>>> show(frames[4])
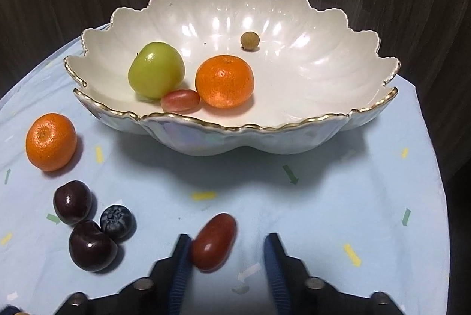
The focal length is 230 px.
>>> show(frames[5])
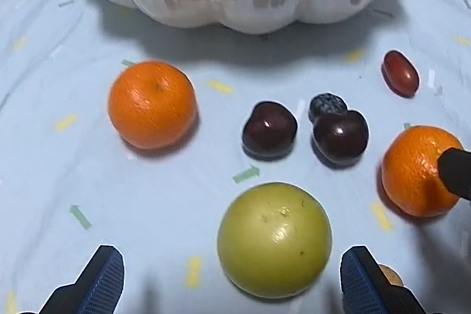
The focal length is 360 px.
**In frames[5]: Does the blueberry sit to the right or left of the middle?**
Right.

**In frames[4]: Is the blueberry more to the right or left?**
Left.

